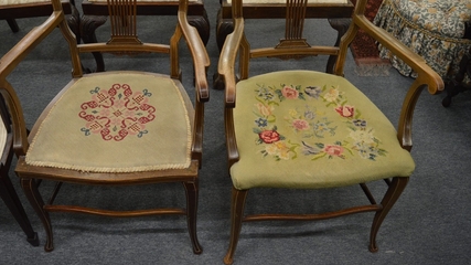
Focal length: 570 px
**Question:** Measure the beige cushion seen at (312, 133) to pixel (157, 101), straight line.
**Answer:** 0.45 m

**Question:** Pixel (266, 103) is how far from pixel (121, 237)?
**Answer:** 0.62 m

**Question:** what is distance of pixel (121, 237) to the camera
**Answer:** 1.78 m

**Question:** does the beige cushion seen at (312, 133) exceed 3 m in distance from the camera
**Answer:** no

